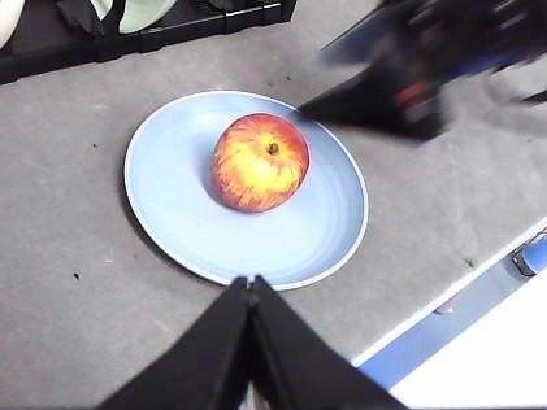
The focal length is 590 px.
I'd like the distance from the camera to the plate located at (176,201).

Around 45.7 cm.

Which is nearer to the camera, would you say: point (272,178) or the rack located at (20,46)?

Point (272,178).

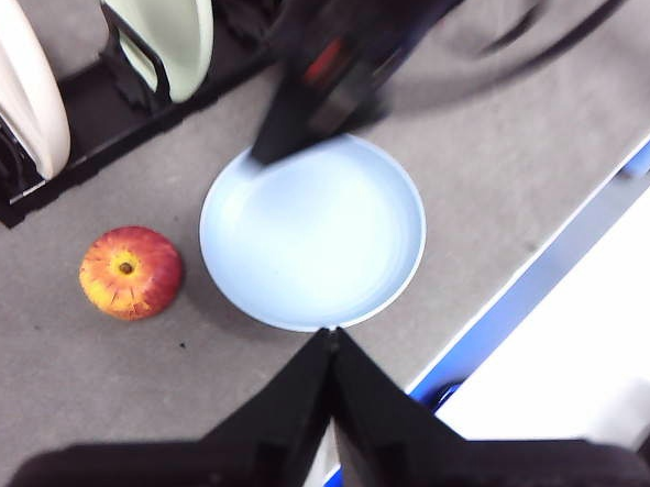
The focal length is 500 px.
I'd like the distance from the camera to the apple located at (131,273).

Around 38.3 cm.

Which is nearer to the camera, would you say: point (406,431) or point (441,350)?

Point (406,431).

